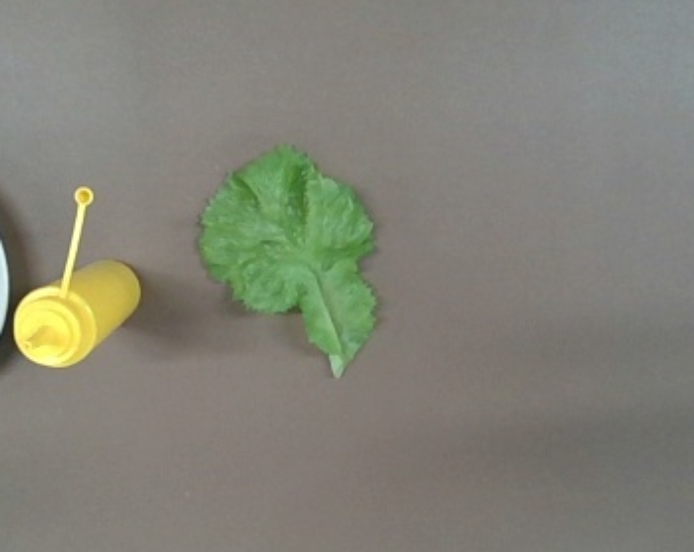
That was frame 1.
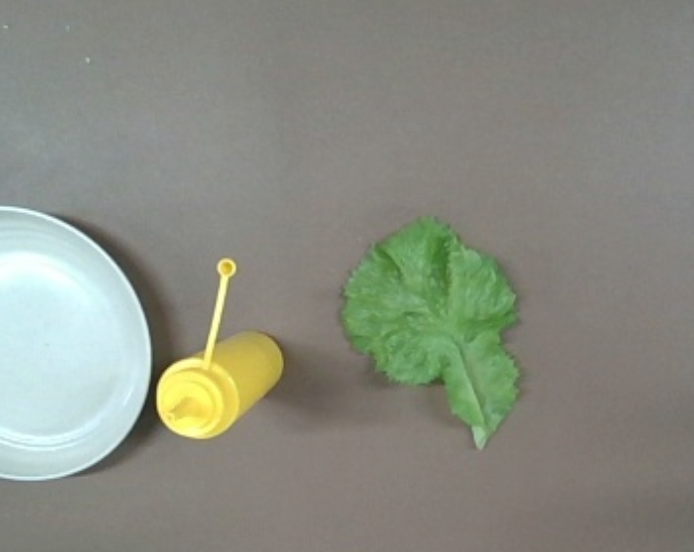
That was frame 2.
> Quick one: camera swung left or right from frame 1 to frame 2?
left
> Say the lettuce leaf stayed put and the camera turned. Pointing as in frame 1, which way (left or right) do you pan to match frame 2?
left
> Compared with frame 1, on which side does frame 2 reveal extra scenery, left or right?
left
